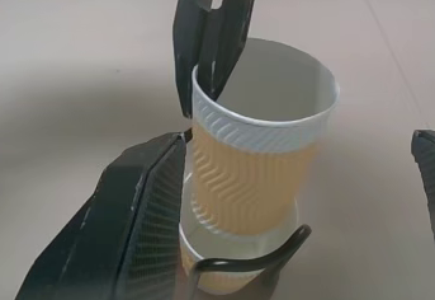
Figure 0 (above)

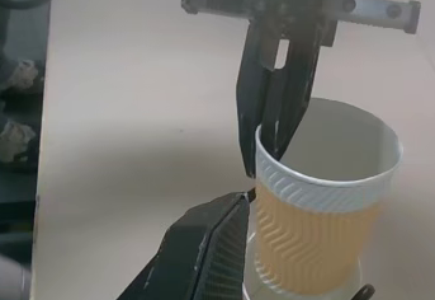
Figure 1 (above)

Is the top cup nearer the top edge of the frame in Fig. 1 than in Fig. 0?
no
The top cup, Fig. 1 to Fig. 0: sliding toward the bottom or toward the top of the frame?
toward the top
